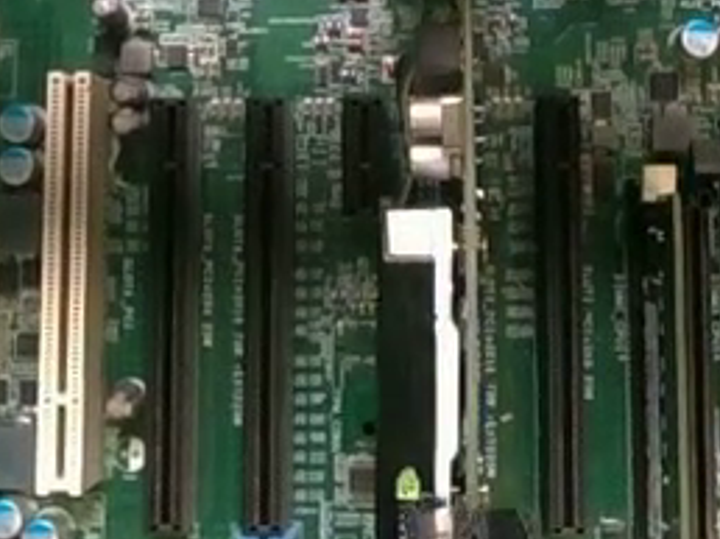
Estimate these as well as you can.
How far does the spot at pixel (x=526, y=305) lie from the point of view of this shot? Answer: Approx. 9.2 inches
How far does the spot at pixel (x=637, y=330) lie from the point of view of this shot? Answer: Approx. 9.2 inches
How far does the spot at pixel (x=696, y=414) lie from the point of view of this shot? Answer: Approx. 9.1 inches
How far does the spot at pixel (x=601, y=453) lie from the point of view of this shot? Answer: Approx. 9.2 inches
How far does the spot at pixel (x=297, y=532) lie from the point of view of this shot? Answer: Approx. 9.4 inches
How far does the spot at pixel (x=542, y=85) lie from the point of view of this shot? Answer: Approx. 9.2 inches
